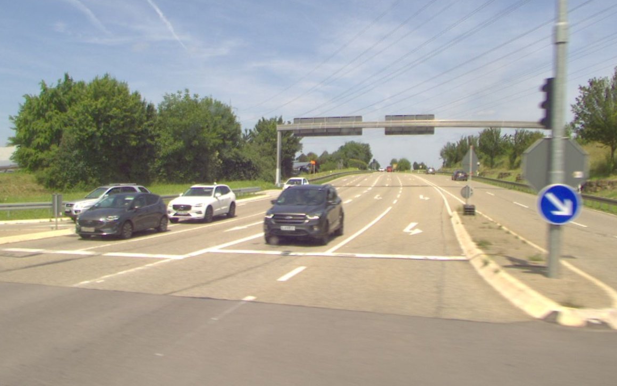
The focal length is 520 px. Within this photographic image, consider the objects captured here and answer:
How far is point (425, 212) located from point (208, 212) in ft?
38.0

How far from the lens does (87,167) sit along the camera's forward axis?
3926cm

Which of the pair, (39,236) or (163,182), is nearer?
(39,236)

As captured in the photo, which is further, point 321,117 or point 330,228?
point 321,117

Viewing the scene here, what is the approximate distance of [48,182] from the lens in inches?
1486

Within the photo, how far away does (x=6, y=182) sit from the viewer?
1397 inches

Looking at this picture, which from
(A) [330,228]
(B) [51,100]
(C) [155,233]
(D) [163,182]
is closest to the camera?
(A) [330,228]

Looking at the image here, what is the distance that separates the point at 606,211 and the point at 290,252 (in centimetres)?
2496

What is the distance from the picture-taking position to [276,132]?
6464 cm

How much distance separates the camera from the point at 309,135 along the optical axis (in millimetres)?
58112

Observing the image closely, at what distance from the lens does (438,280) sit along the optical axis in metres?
9.46

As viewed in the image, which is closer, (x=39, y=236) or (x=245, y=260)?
(x=245, y=260)

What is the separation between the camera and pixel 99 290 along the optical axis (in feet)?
26.5

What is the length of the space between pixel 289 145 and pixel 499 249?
55.7 meters

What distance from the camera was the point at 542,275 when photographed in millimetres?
8787

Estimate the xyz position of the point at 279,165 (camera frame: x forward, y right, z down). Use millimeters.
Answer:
(57569, -3309, -2884)

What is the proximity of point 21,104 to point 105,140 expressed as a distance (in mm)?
9832

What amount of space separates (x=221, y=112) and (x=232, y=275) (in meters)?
48.5

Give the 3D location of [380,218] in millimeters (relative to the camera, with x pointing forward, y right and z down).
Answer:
(24663, 3284, 1138)

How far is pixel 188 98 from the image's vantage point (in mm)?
48072

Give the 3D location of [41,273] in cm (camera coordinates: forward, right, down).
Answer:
(961, -516, 149)

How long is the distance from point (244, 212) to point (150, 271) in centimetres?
1894

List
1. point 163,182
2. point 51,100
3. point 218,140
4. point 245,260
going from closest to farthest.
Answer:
point 245,260 → point 51,100 → point 163,182 → point 218,140
